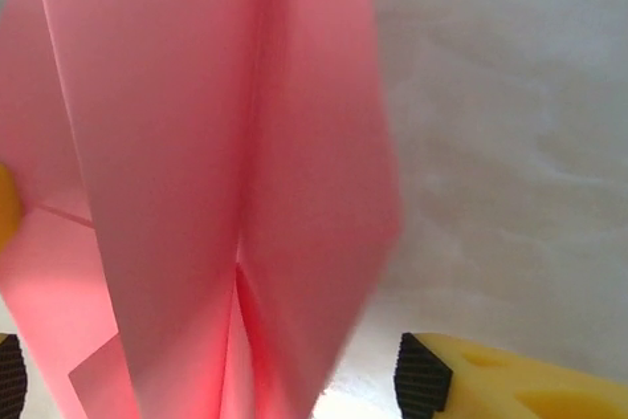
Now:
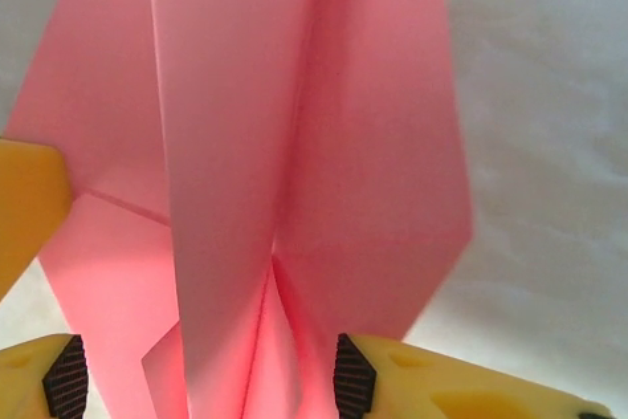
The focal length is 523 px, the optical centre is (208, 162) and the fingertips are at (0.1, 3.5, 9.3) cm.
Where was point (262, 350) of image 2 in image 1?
[230, 361]
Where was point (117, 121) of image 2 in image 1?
[62, 139]
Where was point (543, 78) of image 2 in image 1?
[485, 77]
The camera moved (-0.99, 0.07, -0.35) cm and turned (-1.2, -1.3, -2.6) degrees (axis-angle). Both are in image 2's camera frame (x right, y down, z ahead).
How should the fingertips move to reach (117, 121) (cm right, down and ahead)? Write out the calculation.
In image 1: (62, 139)
Lens distortion: small
With the camera's turn undone = (62, 139) rotated by (1.2, 1.3, 2.6) degrees = (76, 122)
Shift in x = 76 - 117 = -41 px
Pixels from centre = 76 - 208 = -132 px
Depth = (focal length · move right - pixels from centre · move ahead) / shift = (523 · (-0.99) - (-132) · (-0.35)) / (-41) = (-517.77 - 46.2) / (-41) = -563.97 / (-41) = 13.8 cm
Right of the camera = (x - centre x) · depth / focal length = (117 - 208) · 13.8 / 523 = -2.4 cm
Down from the camera = (y - centre y) · depth / focal length = (121 - 162) · 13.8 / 523 = -1.1 cm
From the fingertips = (right, down, depth) - fingertips = (-2.4, -1.1, 13.8) - (0.1, 3.5, 9.3) = (-2.5, -4.6, 4.5) cm
Would closing now pinch that exact spot? no
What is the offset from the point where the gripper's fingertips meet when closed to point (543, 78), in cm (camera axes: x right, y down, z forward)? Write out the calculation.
In image 1: (485, 77)
Lens distortion: small
With the camera's turn undone = (485, 77) rotated by (1.2, 1.3, 2.6) degrees = (505, 78)
Shift in x = 505 - 543 = -38 px
Pixels from centre = 505 - 208 = 297 px
Depth = (focal length · move right - pixels from centre · move ahead) / shift = (523 · (-0.99) - 297 · (-0.35)) / (-38) = (-517.77 - (-103.95)) / (-38) = -413.82 / (-38) = 10.9 cm
Right of the camera = (x - centre x) · depth / focal length = (543 - 208) · 10.9 / 523 = 7.0 cm
Down from the camera = (y - centre y) · depth / focal length = (78 - 162) · 10.9 / 523 = -1.8 cm
From the fingertips = (right, down, depth) - fingertips = (7.0, -1.8, 10.9) - (0.1, 3.5, 9.3) = (6.9, -5.3, 1.6) cm
Would closing now pinch that exact spot? no
